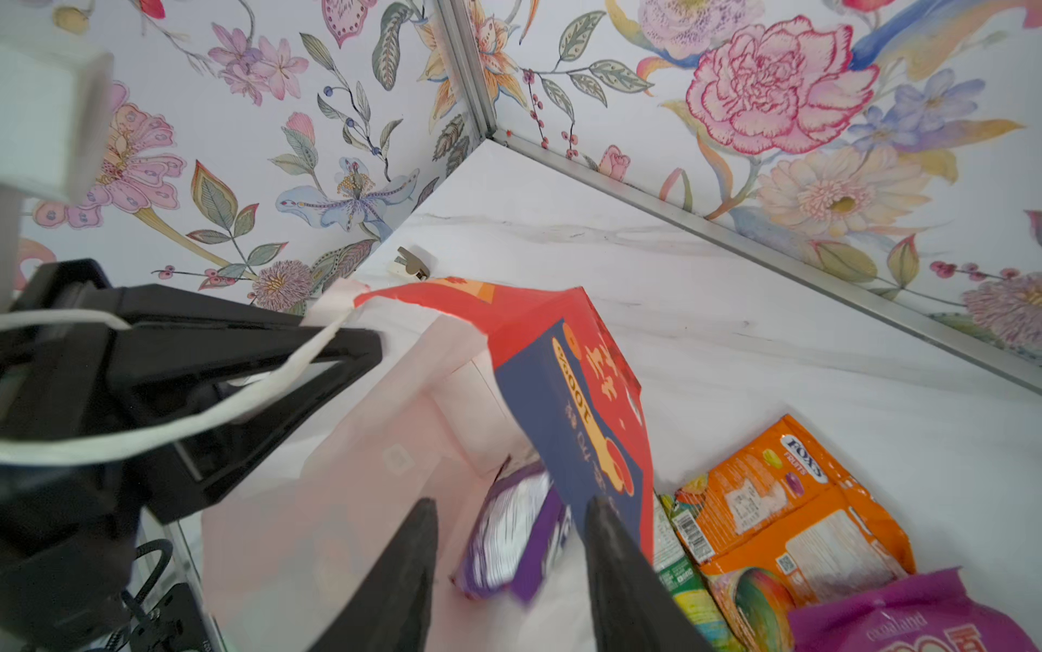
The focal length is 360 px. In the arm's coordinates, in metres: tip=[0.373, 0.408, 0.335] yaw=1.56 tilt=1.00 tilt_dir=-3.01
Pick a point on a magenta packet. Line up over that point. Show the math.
Magenta packet: pixel (920, 614)
Spot straight below the gripper: (577, 536)
Error right in the picture ~ 0.240 m
Error up in the picture ~ -0.043 m
Picture right, in the arm's axes = (cos(yaw), sin(yaw)) = (cos(1.56), sin(1.56)) = (0.011, 1.000)
Picture up, in the arm's axes = (-sin(yaw), cos(yaw)) = (-1.000, 0.011)
Move = error right * picture right + error up * picture up = 0.240 * (0.011, 1.000) + (-0.043) * (-1.000, 0.011) = (0.046, 0.240) m
Target = tip + move = (0.373, 0.408) + (0.046, 0.240) = (0.419, 0.648) m
Distance to move = sqrt(0.046**2 + 0.240**2) = 0.244 m
Lined up before moving (within 0.02 m)? 0.244 >= 0.02, so no
